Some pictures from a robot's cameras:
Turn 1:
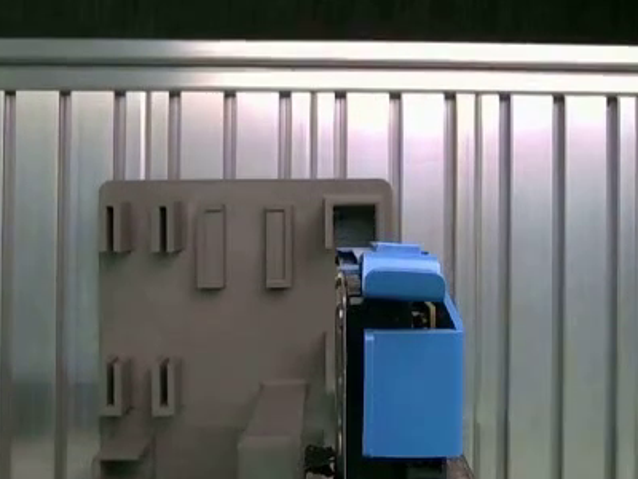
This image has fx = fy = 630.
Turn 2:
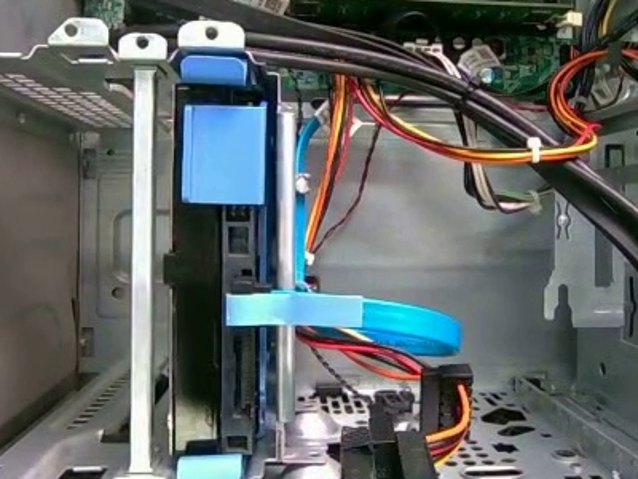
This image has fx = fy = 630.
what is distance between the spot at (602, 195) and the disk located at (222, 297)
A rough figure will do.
0.14 meters
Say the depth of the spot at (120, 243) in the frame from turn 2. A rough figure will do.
0.32 meters
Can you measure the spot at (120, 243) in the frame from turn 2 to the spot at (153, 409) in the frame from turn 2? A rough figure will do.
0.16 meters
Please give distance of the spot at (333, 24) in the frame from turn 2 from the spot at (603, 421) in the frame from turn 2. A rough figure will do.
0.22 meters
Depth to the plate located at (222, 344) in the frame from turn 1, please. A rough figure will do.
0.45 meters
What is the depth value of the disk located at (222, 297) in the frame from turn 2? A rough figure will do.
0.17 meters
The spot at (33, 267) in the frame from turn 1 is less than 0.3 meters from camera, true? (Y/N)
N
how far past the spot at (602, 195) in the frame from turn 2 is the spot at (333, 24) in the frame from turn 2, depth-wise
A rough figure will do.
0.08 meters
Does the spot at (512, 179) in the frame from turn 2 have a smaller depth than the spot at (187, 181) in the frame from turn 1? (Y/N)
Y
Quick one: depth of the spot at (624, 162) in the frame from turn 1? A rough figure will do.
0.44 meters
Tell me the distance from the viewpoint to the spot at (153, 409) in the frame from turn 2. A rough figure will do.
0.18 meters
